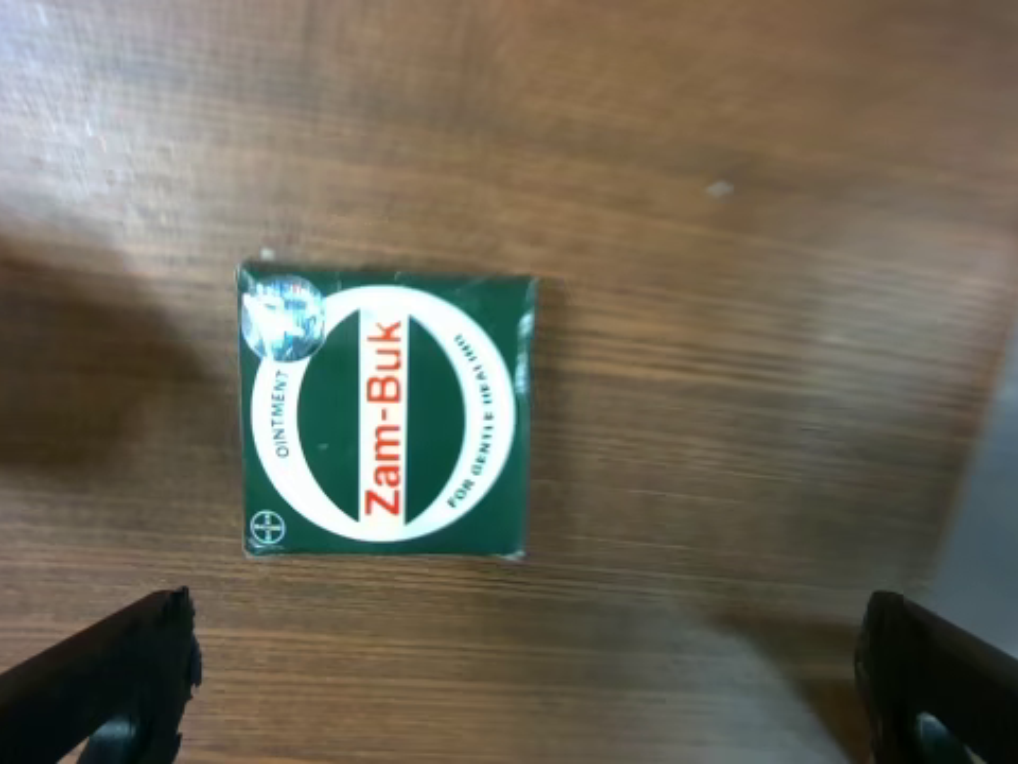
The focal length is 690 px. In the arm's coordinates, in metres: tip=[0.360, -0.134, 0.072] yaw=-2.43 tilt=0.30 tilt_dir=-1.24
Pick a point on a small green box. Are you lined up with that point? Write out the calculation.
Small green box: at (387, 417)
Going straight down, the gripper lands at: (497, 487)
Error right in the image ≈ -0.023 m
Error up in the image ≈ 0.016 m
Image right, in the arm's axes = (cos(yaw), sin(yaw)) = (cos(-2.43), sin(-2.43)) = (-0.757, -0.653)
Image up, in the arm's axes = (-sin(yaw), cos(yaw)) = (0.653, -0.757)
Move = error right × image right + error up × image up = -0.023 × (-0.757, -0.653) + 0.016 × (0.653, -0.757) = (0.028, 0.003) m
New position = tip + move = (0.360, -0.134) + (0.028, 0.003) = (0.388, -0.131) m
Length of the move = √(0.028² + 0.003²) = 0.028 m
Lined up (within 0.02 m)? 0.028 ≥ 0.02, so no
